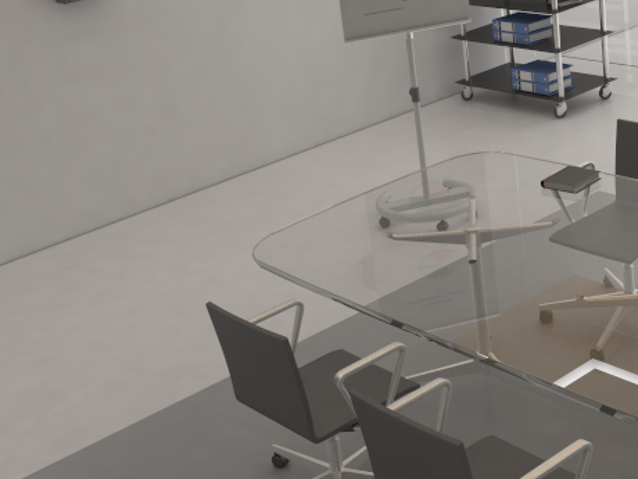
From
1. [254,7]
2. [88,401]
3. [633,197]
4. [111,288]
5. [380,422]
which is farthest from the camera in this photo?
[254,7]

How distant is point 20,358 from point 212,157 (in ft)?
7.19

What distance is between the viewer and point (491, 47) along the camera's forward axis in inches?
345

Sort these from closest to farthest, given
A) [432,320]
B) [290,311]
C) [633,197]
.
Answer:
[432,320] < [633,197] < [290,311]

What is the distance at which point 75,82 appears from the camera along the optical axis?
6.81 meters

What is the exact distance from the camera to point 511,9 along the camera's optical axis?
7788mm

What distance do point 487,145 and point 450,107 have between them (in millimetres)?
901

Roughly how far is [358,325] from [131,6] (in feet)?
8.29

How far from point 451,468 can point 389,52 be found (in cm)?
538

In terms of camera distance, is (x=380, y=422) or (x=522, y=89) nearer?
(x=380, y=422)

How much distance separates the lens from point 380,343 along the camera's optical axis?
5311 millimetres

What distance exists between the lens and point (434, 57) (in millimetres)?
8447

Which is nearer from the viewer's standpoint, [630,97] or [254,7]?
[254,7]

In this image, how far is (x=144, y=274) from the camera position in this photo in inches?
252

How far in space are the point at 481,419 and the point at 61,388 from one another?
6.08 feet

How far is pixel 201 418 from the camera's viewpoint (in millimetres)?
4946

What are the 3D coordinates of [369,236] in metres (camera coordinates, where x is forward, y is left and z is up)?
(4.54, -0.19, 0.01)

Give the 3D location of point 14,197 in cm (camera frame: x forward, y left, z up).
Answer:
(675, 164, 23)

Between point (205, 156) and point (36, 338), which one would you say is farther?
point (205, 156)

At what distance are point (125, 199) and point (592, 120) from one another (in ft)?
9.67

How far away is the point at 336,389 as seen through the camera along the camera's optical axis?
3795 mm

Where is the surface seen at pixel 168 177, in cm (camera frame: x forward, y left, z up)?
(732, 89, 37)

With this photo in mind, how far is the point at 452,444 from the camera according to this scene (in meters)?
3.05
